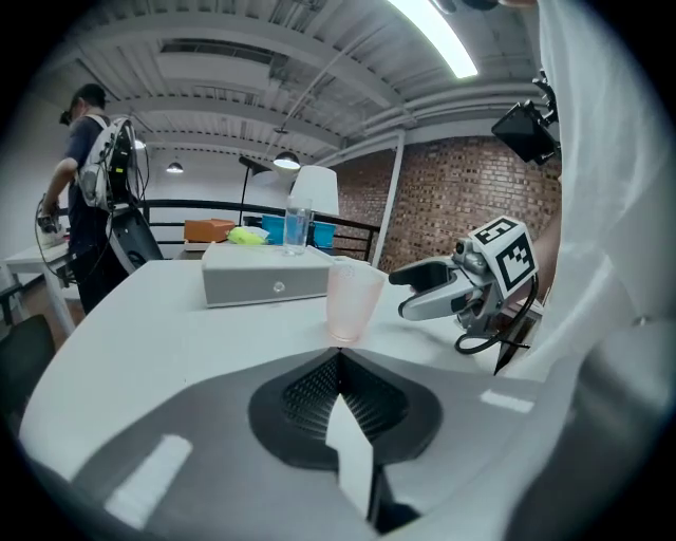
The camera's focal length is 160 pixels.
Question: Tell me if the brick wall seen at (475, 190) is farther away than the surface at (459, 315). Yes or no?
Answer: Yes

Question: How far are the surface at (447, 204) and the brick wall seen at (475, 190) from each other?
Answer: 37.5 cm

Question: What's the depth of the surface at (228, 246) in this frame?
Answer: 30.7 cm

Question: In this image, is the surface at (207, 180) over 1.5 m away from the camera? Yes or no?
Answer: Yes

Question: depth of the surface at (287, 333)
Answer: 21.4 cm

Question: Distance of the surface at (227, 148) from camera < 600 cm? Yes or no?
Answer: Yes

